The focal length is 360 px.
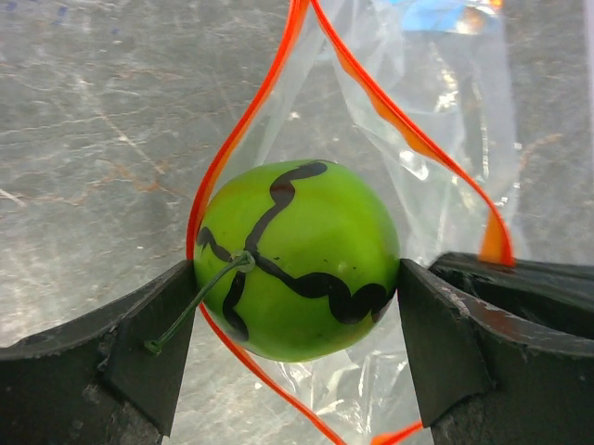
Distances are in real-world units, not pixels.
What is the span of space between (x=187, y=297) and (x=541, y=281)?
0.389 ft

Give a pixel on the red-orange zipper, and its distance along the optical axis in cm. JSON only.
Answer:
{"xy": [225, 148], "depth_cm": 29.0}

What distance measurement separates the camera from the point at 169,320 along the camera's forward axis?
0.12m

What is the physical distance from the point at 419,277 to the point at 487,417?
0.05 m

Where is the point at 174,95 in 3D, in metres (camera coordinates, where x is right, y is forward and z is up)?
(-0.097, 0.272, 0.096)

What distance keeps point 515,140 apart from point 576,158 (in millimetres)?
141

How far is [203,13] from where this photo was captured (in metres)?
0.28

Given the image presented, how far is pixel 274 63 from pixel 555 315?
0.28 meters

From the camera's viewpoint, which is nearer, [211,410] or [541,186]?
[211,410]

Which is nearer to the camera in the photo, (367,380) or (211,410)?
(211,410)

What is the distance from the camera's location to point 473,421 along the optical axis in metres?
0.08

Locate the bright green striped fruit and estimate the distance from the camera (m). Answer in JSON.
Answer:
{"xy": [295, 258], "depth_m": 0.113}

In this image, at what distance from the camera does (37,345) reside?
70 mm

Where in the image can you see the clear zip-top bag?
(436, 157)

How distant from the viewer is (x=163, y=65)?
0.882 ft

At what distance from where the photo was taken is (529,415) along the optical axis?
65 mm

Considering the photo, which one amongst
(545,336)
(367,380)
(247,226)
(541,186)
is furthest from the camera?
(541,186)

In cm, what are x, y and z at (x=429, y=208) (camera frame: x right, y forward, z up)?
(13.5, 38.6, 1.5)

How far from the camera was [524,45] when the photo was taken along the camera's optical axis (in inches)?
18.26

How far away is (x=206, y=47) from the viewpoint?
283 millimetres
